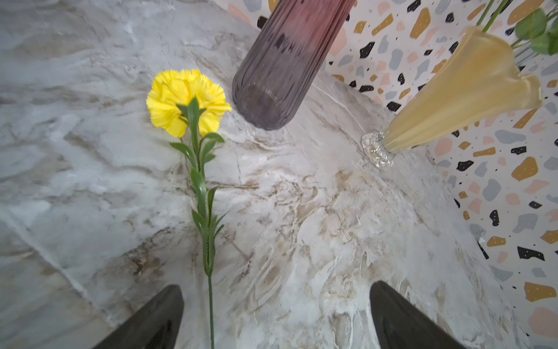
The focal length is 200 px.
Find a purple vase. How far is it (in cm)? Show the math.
Pixel: (280, 67)
Endpoints: (257, 37), (317, 70)
Apparent size = sqrt((317 - 257)^2 + (70 - 37)^2) = 68 px
Physical size: about 8.1 cm
Distance from the camera = focal length * physical size / apparent size = 200 * 8.1 / 68 = 23.8 cm
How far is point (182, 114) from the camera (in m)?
0.202
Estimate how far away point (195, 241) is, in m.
0.180
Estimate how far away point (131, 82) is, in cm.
21.8
